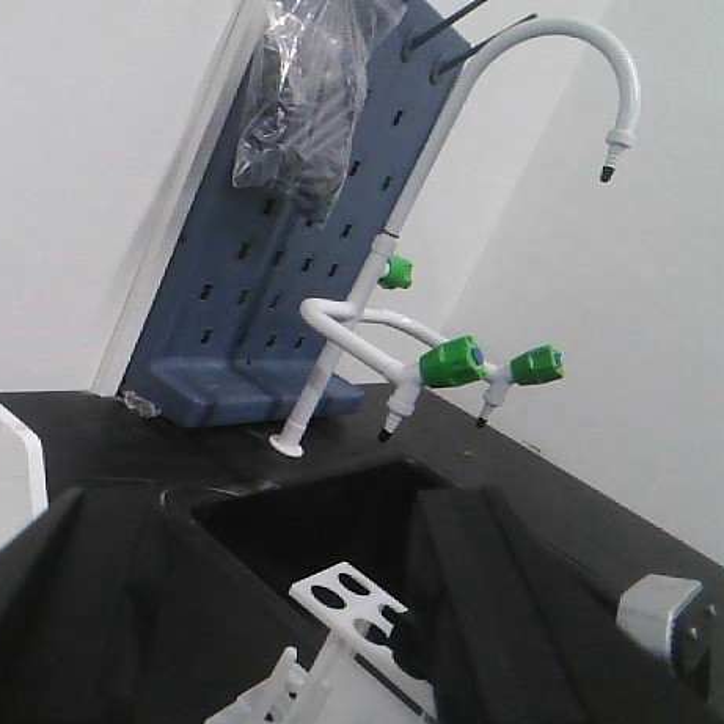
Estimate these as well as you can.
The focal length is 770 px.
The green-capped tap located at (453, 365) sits 67 cm from the camera.
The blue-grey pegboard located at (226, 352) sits 95 cm from the camera.
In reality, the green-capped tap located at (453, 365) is 5 cm wide.
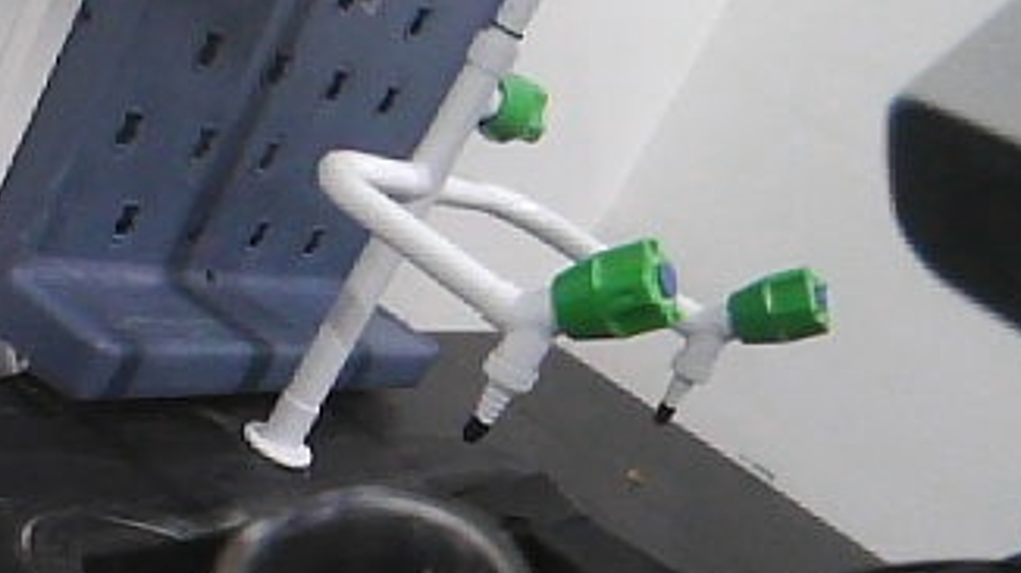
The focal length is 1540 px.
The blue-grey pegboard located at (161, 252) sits 94 cm from the camera.
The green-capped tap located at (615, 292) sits 67 cm from the camera.
